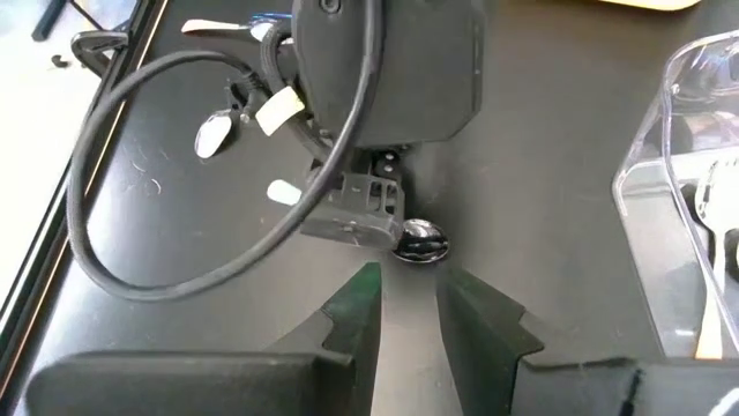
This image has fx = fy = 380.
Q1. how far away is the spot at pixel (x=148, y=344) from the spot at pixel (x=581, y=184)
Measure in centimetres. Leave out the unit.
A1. 36.6

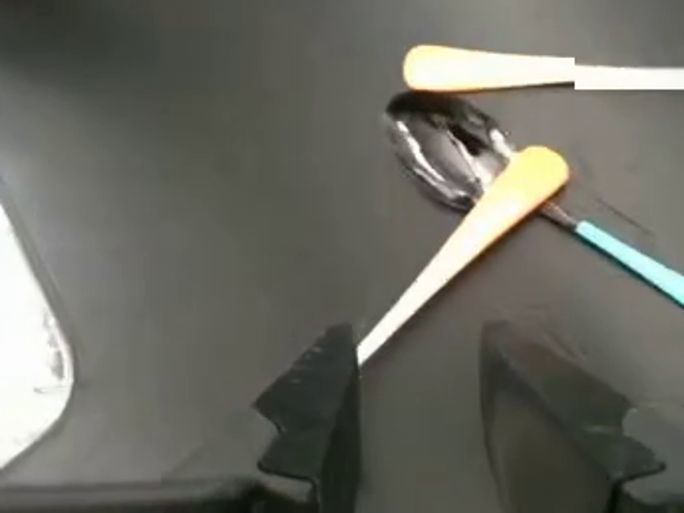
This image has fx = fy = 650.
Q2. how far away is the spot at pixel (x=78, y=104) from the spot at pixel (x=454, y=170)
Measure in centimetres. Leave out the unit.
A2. 18.4

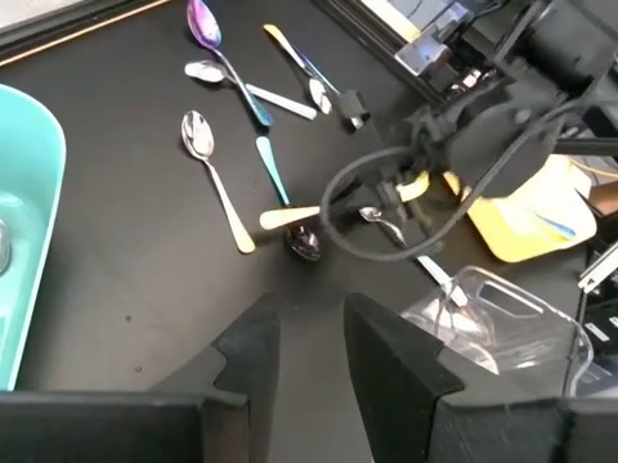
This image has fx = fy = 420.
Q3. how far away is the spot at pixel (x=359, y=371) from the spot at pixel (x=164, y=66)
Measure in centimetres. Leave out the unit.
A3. 50.0

